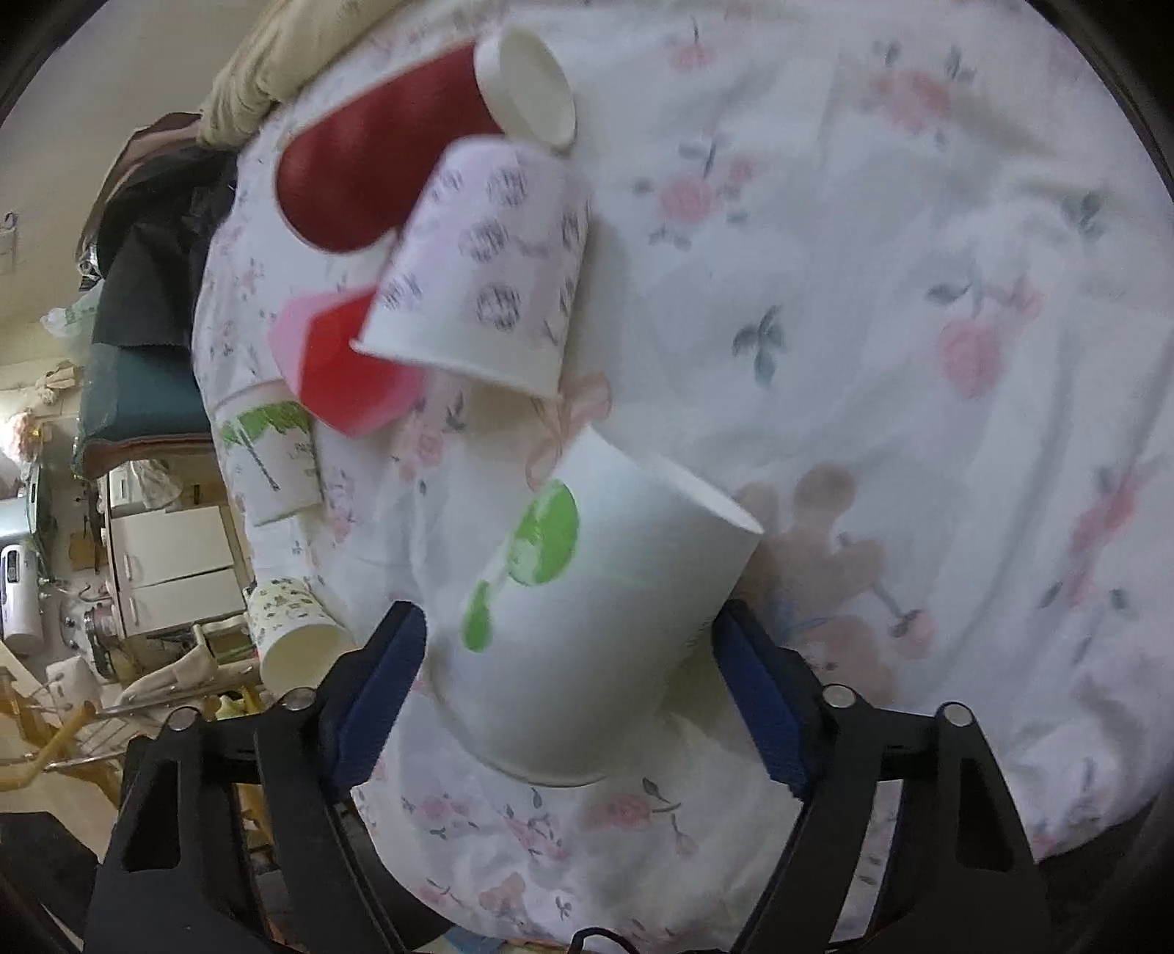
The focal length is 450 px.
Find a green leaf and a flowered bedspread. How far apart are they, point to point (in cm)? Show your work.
Green leaf: pixel (544, 541), depth ≈ 9.6 cm
Flowered bedspread: pixel (878, 276), depth ≈ 9.1 cm
Offset in the image plane ≈ 11.2 cm
Depth offset = 9.6 - 9.1 = 0.5 cm
Distance = √(offset in the image plane² + depth offset²) = √(11.2² + 0.5²) = 11.2 cm
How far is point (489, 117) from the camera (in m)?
0.114
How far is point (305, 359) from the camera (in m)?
0.153
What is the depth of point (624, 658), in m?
0.092
